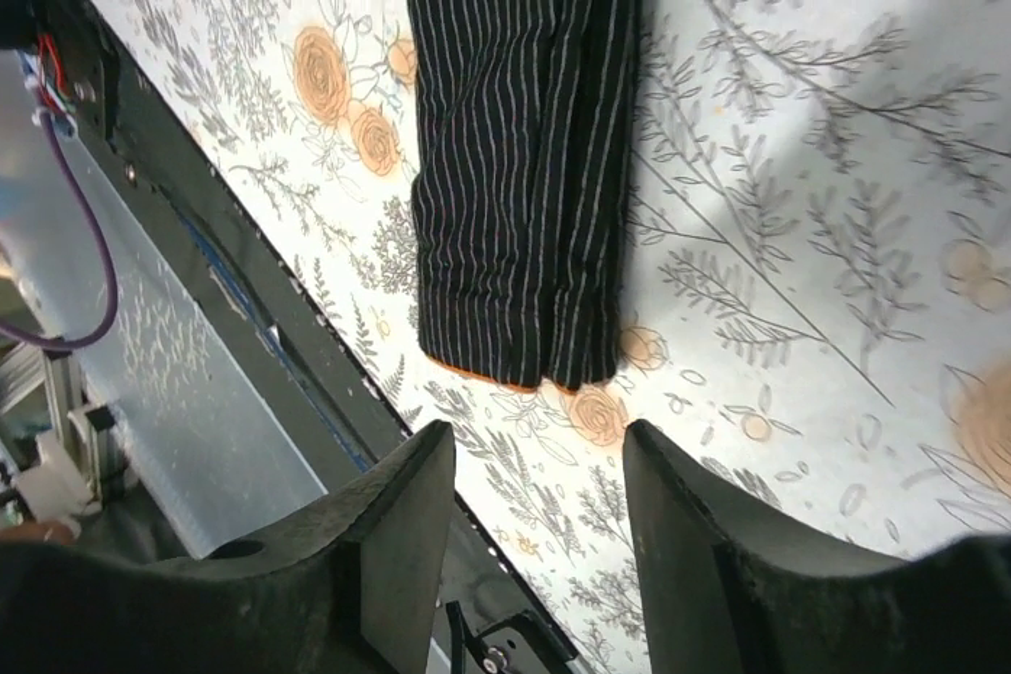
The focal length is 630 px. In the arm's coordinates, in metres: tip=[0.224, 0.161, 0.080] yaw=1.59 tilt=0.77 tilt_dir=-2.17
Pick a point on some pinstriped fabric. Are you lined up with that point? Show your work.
Pinstriped fabric: at (525, 61)
Spot straight below the gripper: (689, 325)
Error right in the picture: about -0.049 m
Error up in the picture: about 0.078 m
Picture right, in the arm's axes = (cos(yaw), sin(yaw)) = (cos(1.59), sin(1.59)) = (-0.019, 1.000)
Picture up, in the arm's axes = (-sin(yaw), cos(yaw)) = (-1.000, -0.019)
Move = error right * picture right + error up * picture up = -0.049 * (-0.019, 1.000) + 0.078 * (-1.000, -0.019) = (-0.077, -0.050) m
Goal = tip + move = (0.224, 0.161) + (-0.077, -0.050) = (0.147, 0.111) m
Length of the move = sqrt((-0.077)^2 + (-0.050)^2) = 0.092 m
Lined up (within 0.02 m)? 0.092 >= 0.02, so no
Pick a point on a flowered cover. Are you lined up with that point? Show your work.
Flowered cover: at (887, 337)
Spot straight below the gripper: (689, 325)
Error right in the picture: about 0.056 m
Error up in the picture: about 0.012 m
Picture right, in the arm's axes = (cos(yaw), sin(yaw)) = (cos(1.59), sin(1.59)) = (-0.019, 1.000)
Picture up, in the arm's axes = (-sin(yaw), cos(yaw)) = (-1.000, -0.019)
Move = error right * picture right + error up * picture up = 0.056 * (-0.019, 1.000) + 0.012 * (-1.000, -0.019) = (-0.013, 0.056) m
Goal = tip + move = (0.224, 0.161) + (-0.013, 0.056) = (0.211, 0.217) m
Length of the move = sqrt((-0.013)^2 + 0.056^2) = 0.057 m
Lined up (within 0.02 m)? 0.057 >= 0.02, so no
